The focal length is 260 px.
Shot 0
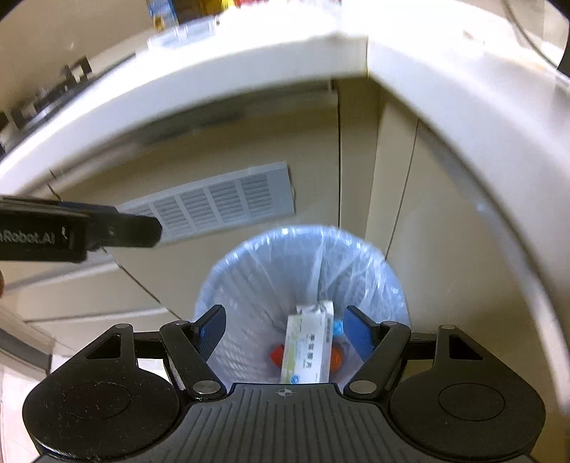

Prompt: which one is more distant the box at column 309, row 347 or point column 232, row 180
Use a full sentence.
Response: Of the box at column 309, row 347 and point column 232, row 180, the one sitting further away is the box at column 309, row 347.

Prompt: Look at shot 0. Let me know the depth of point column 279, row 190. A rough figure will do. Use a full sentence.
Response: Seen from the camera, point column 279, row 190 lies at a depth of 290 mm.

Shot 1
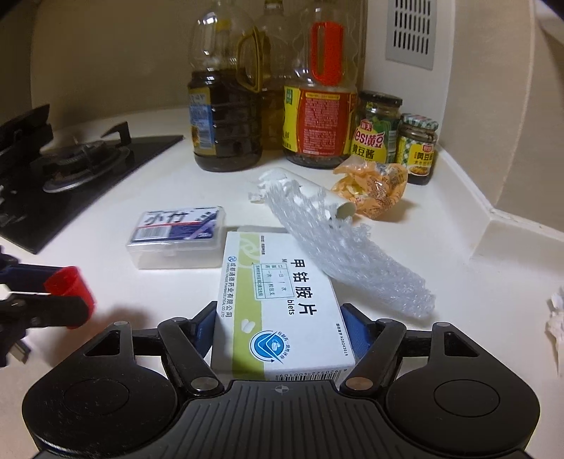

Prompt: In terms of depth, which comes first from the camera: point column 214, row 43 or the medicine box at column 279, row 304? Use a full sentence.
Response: Comparing how far point column 214, row 43 and the medicine box at column 279, row 304 are from the camera, the nearer is the medicine box at column 279, row 304.

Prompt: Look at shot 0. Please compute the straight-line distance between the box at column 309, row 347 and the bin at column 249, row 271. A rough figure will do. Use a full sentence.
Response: From the box at column 309, row 347 to the bin at column 249, row 271 it is 135 mm.

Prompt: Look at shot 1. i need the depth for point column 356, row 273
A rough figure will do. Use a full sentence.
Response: Measured from the camera, point column 356, row 273 is 145 mm away.

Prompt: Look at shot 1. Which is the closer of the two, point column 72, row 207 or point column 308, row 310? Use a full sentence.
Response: Of point column 72, row 207 and point column 308, row 310, the camera is closer to point column 308, row 310.

